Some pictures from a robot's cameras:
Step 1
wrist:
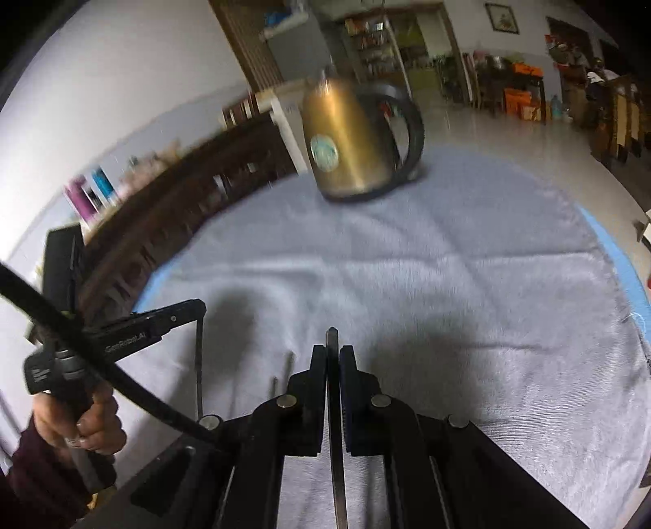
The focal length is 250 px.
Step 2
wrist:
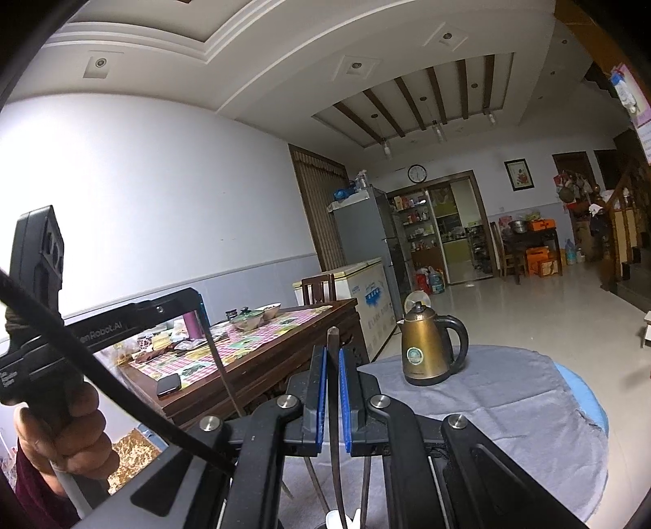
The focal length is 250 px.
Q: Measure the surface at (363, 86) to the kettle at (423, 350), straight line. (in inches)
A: 103.8
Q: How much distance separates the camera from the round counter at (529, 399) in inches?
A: 15.4
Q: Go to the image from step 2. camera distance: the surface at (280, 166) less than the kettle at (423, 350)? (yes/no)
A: no
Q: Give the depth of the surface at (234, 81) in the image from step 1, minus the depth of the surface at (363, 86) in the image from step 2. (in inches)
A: -15.9
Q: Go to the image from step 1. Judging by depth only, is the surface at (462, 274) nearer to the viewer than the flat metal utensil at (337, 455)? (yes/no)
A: no
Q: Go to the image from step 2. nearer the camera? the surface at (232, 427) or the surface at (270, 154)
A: surface at (232, 427)
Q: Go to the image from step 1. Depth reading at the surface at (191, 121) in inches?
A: 52.3
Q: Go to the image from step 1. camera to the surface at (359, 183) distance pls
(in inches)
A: 14.6
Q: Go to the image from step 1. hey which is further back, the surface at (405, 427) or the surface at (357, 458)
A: surface at (357, 458)
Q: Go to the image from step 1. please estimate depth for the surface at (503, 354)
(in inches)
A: 6.6
